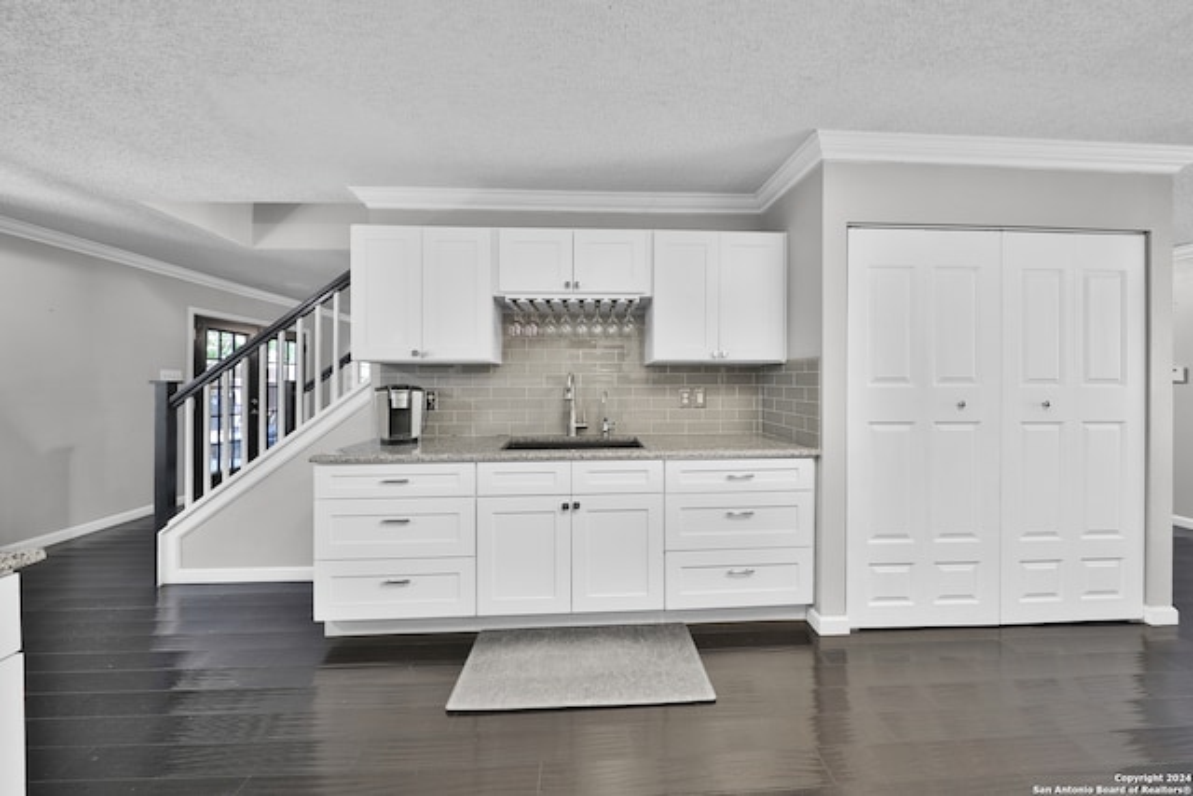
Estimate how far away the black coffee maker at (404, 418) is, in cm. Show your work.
Edge pixels: (401, 384), (401, 444)
True span ~ 33.4 cm
Span in pixels = 444 - 384 = 60 px
Focal length ~ 560 px
Depth = focal length * true span / span in pixels = 560 * 33.4 / 60 = 311.7 cm
